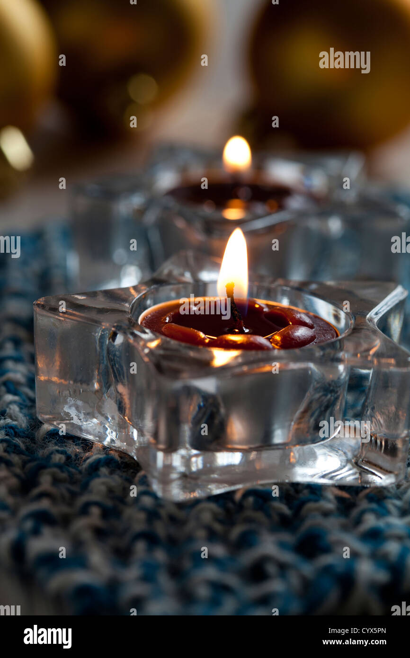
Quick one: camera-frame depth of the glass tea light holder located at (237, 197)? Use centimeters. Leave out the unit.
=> 29.0
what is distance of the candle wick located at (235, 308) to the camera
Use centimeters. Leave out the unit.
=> 20.7
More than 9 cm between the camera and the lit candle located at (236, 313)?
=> yes
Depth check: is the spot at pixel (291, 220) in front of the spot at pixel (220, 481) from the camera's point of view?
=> no
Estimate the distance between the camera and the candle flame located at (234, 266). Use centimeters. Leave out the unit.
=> 21.9
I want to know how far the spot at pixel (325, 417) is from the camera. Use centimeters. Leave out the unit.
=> 19.9
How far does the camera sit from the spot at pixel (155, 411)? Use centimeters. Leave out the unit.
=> 19.3
